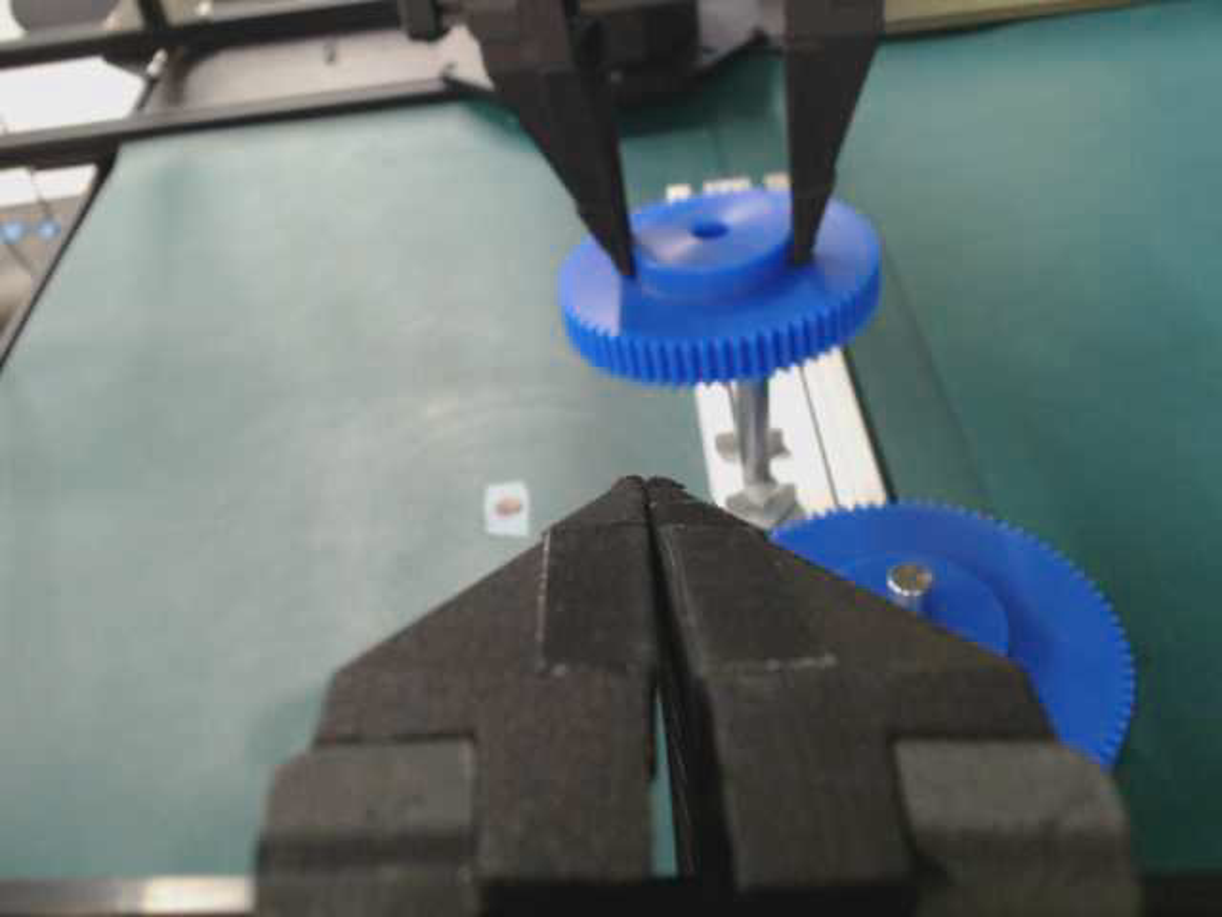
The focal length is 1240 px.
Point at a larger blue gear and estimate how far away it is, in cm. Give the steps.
Location: (1007, 593)
Edge pixels: (861, 508), (1132, 697)
Size in pixels = sqrt((1132 - 861)**2 + (697 - 508)**2) = 330 px
Actual size ~ 10.8 cm
Depth = focal length * actual size / size in pixels = 1240 * 10.8 / 330 = 40.6 cm
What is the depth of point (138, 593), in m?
0.541
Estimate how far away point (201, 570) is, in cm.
54.6
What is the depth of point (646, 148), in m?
0.804
